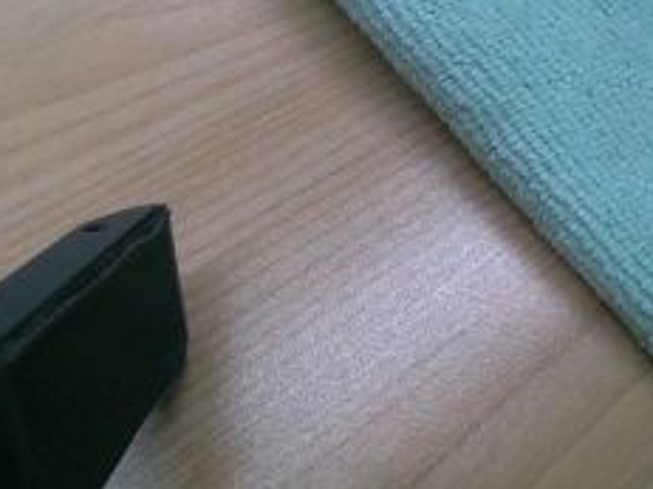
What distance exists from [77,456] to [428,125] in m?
0.075

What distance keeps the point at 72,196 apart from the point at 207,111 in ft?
0.091

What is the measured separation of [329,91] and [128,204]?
0.041 m

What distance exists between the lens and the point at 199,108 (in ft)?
0.391

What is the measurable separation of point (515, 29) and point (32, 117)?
0.090m

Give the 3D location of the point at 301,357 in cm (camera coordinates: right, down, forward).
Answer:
(-0.4, 1.8, 9.8)

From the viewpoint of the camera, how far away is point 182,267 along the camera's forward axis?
4.19 inches

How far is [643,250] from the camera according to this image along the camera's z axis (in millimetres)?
86

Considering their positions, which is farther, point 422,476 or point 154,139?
point 154,139

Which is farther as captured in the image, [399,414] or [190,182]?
[190,182]

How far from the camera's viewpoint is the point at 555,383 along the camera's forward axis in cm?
9.1

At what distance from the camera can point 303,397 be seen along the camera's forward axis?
9.5cm

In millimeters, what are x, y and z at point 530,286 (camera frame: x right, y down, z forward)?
(34, 7, 98)

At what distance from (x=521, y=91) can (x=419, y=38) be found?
0.019 meters

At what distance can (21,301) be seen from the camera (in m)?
0.067

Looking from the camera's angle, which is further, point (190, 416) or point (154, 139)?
point (154, 139)

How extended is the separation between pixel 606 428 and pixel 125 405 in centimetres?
6.7

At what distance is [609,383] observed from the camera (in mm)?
90

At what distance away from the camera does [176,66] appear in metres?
0.124

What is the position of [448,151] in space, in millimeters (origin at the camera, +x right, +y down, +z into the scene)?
(22, -17, 108)

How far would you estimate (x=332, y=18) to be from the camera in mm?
125
